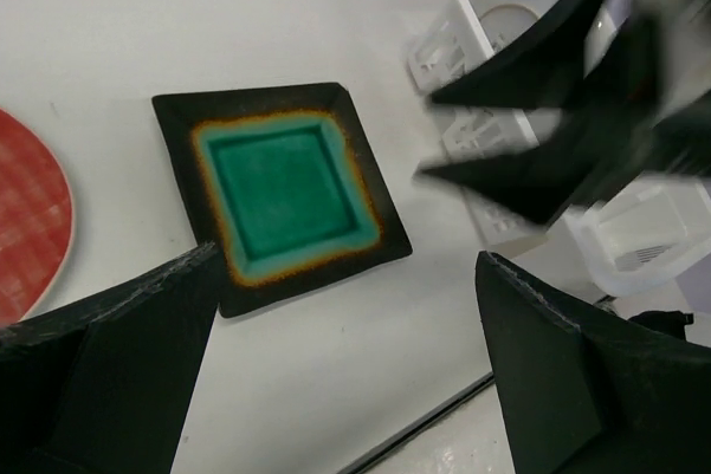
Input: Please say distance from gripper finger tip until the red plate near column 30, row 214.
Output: 12.3 inches
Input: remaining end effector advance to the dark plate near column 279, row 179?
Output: 8.9 inches
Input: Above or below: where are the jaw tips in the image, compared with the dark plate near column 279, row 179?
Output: below
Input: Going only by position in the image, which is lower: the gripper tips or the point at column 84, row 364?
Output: the point at column 84, row 364
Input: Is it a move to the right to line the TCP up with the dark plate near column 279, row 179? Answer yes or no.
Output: no
